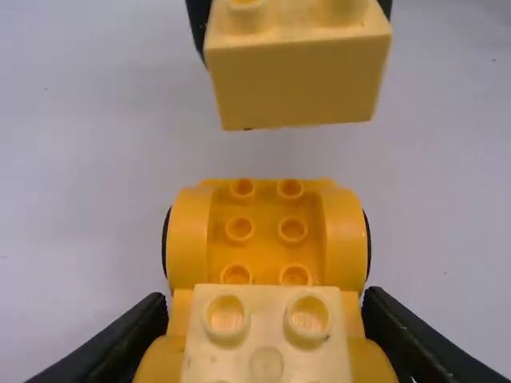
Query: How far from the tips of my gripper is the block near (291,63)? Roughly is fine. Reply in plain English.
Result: The block near (291,63) is located 7 cm from the end effector's fingertips.
